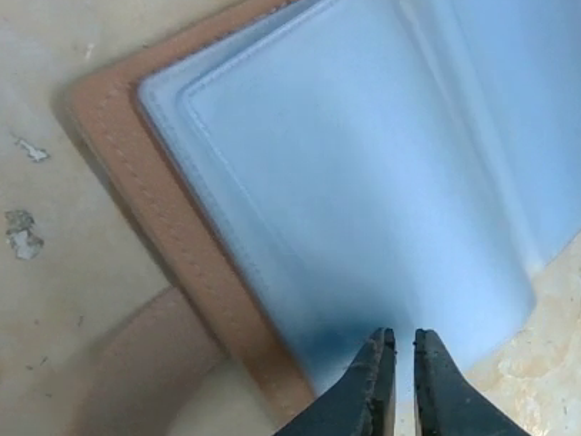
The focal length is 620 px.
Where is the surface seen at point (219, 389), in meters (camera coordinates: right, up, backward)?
(-0.015, -0.038, -0.140)

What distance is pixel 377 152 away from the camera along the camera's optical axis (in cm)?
14.3

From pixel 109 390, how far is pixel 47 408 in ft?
0.036

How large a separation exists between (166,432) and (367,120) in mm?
81

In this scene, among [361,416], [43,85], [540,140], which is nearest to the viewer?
[361,416]

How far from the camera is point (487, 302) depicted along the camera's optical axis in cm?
16.4

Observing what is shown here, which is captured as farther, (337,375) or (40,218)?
(337,375)

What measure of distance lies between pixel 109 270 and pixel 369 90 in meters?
0.067

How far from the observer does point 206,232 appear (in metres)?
0.131

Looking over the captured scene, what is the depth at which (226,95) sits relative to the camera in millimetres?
129

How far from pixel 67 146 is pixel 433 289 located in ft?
0.289

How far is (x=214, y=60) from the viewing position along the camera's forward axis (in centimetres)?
12.8

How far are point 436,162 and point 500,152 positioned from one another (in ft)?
0.093

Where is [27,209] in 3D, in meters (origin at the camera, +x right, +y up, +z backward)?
(-0.046, 0.001, -0.121)

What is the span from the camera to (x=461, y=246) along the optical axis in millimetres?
157

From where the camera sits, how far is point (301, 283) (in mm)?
140

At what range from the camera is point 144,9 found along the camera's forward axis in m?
0.128

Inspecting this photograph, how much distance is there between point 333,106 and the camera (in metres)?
0.138

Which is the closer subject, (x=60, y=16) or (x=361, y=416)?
(x=361, y=416)

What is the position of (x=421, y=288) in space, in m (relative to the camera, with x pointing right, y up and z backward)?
(0.033, -0.018, -0.152)

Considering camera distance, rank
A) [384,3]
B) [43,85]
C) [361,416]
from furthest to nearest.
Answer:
1. [384,3]
2. [43,85]
3. [361,416]

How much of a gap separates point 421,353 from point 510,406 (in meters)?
0.086

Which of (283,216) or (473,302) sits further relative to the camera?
(473,302)
